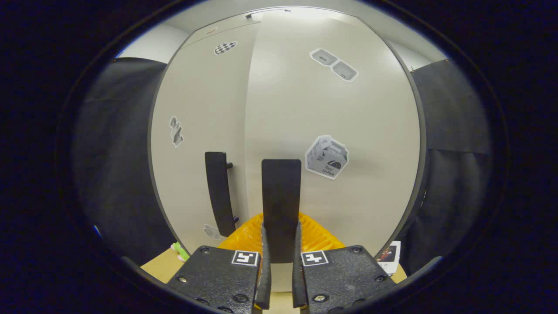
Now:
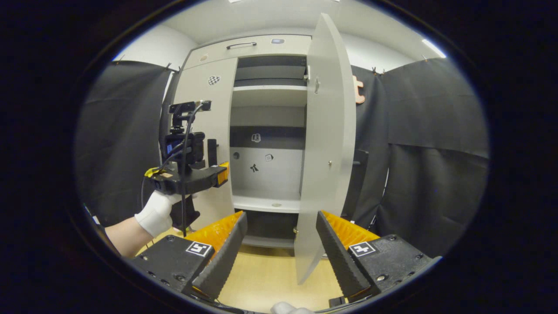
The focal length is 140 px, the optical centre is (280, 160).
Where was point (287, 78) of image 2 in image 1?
hidden
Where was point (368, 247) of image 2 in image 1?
on the gripper
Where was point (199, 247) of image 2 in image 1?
on the gripper
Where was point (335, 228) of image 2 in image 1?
on the gripper
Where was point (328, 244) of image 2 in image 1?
on the gripper
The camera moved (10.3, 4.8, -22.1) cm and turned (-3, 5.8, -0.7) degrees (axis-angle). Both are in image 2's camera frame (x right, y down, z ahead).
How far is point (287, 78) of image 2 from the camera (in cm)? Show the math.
Match in image 1: hidden, so can't triangulate
Depth ≈ 61.0 cm
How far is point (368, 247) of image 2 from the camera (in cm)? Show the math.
Match in image 1: it moves with the camera, so can't triangulate
Depth ≈ 6.0 cm
